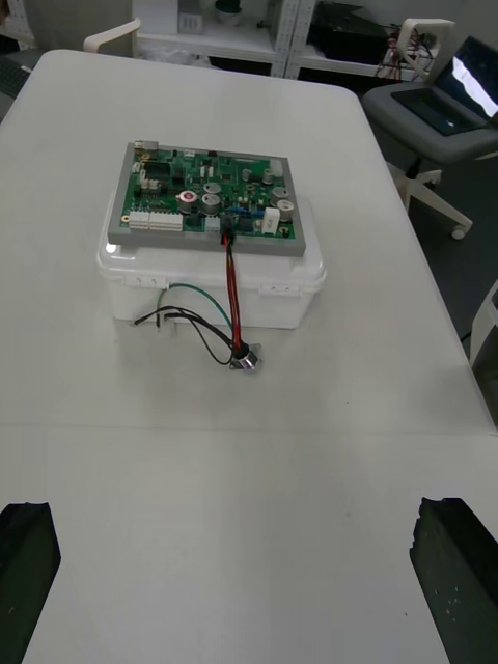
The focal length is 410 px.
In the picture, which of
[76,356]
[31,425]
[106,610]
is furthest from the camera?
[76,356]

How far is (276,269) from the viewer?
0.43 metres

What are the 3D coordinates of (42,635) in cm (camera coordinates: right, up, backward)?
(-16.1, -24.2, -31.9)

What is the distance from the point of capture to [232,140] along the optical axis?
2.584 feet

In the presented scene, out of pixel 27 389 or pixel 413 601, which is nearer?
pixel 413 601

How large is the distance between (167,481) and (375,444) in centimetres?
23.0

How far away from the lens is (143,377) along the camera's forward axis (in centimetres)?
46.3

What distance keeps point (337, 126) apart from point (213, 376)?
2.290ft

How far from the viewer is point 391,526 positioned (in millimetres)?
406

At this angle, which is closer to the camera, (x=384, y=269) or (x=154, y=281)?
(x=154, y=281)

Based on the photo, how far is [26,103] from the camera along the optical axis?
2.506 feet

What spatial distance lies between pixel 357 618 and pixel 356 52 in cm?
288.0

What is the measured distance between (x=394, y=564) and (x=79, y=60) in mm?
1099

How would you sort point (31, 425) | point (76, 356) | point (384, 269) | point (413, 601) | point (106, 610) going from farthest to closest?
point (384, 269), point (76, 356), point (31, 425), point (413, 601), point (106, 610)

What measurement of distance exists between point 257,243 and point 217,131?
19.97 inches

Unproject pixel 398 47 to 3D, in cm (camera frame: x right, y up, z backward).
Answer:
(61.6, 114.0, -161.6)

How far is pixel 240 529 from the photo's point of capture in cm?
38.4

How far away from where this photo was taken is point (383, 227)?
695 millimetres

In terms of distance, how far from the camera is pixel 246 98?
35.66 inches

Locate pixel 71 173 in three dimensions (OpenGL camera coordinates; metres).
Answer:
(-0.283, 0.255, -0.656)

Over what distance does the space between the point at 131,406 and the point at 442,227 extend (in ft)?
6.15

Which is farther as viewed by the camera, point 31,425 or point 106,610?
point 31,425

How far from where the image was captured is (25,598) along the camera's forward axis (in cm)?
8.8
